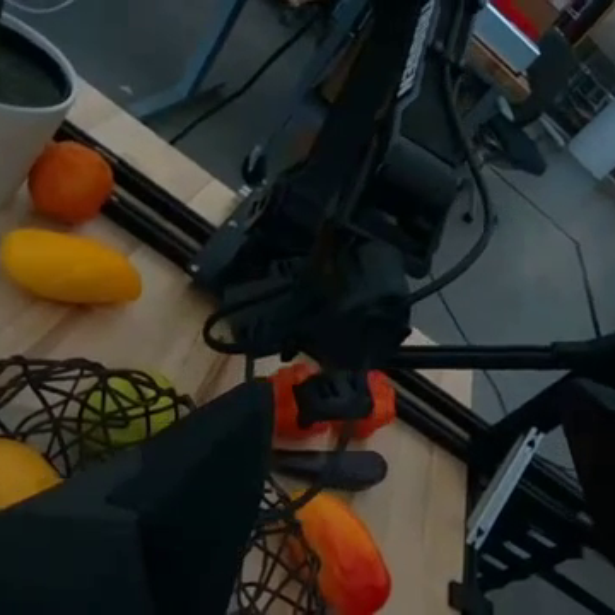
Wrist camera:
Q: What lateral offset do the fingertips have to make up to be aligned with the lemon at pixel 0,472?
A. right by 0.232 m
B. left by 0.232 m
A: B.
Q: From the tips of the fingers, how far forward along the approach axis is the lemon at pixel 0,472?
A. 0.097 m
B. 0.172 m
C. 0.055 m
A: B.
